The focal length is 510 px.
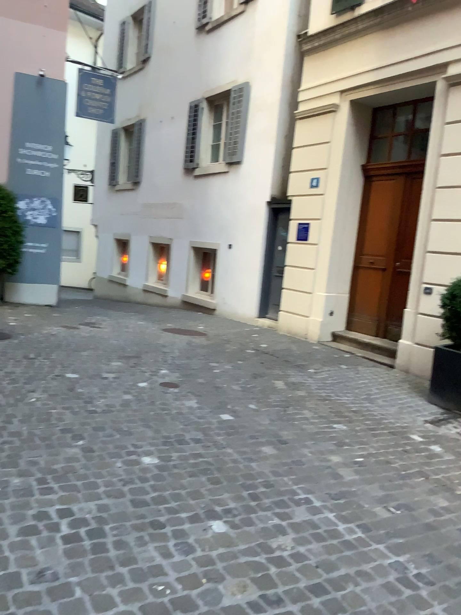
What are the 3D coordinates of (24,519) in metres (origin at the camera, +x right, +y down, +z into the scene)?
(-0.89, 0.95, 2.22)

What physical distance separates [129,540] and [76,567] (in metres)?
0.28

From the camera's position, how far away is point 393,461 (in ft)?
11.9

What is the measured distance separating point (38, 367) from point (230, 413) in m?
1.73

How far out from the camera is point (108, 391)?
414 cm

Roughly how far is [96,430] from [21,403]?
2.06 feet

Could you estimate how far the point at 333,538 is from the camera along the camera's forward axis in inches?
98.2

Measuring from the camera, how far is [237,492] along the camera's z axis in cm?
280

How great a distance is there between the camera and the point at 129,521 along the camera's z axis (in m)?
2.33

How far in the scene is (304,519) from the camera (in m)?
2.63

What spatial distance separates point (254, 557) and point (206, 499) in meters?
0.49

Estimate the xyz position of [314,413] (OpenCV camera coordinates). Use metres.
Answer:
(0.73, 0.97, 4.40)

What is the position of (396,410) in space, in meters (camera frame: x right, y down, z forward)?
(1.55, 1.02, 4.75)

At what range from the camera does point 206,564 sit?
2.12m

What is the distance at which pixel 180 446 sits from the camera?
3.26 metres

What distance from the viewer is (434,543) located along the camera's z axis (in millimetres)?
2576
